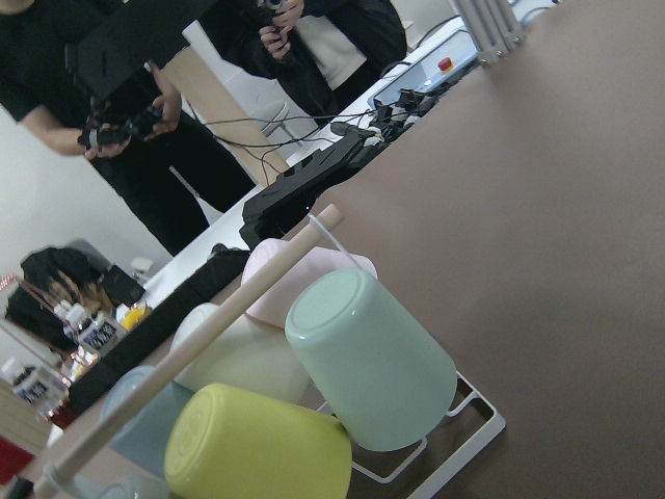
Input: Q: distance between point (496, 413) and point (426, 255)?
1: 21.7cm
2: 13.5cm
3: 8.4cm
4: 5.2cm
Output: 1
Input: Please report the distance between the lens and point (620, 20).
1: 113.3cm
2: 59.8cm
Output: 2
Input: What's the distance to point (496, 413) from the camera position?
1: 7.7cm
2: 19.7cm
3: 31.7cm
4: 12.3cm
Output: 3
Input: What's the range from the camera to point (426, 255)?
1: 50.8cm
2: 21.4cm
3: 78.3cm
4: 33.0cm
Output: 1
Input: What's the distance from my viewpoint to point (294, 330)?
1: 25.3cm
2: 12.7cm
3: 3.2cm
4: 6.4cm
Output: 1
